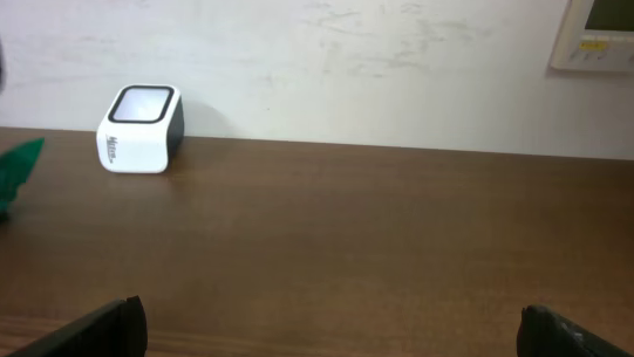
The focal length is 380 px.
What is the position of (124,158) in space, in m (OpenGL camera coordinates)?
(-0.253, 0.026, -0.503)

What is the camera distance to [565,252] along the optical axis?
0.398m

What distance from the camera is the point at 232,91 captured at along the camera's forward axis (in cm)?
59.8

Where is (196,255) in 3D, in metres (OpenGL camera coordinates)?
(-0.118, -0.076, -0.373)

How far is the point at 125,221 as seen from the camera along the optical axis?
419mm

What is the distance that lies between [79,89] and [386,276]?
56.2cm

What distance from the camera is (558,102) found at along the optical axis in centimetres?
57.7

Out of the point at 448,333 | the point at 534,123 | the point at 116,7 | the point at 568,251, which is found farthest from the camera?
the point at 534,123

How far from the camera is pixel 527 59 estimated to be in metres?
0.550

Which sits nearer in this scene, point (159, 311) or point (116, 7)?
point (159, 311)

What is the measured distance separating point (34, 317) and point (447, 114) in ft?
1.850

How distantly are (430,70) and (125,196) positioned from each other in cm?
45.4

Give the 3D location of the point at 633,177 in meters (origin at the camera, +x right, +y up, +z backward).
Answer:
(0.482, 0.002, -0.566)

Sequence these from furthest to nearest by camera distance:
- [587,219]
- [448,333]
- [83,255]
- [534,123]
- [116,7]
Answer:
1. [534,123]
2. [116,7]
3. [587,219]
4. [83,255]
5. [448,333]

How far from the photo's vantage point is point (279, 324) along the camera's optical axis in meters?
0.302

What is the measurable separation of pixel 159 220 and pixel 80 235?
7.8cm

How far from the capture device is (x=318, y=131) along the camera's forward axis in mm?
624

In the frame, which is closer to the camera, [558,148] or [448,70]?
[448,70]

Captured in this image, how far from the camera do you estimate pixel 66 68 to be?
0.593 meters

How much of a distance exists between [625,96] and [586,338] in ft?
2.182

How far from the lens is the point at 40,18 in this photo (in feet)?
1.839

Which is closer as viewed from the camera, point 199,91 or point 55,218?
point 55,218

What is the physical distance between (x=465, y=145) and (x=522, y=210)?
177mm
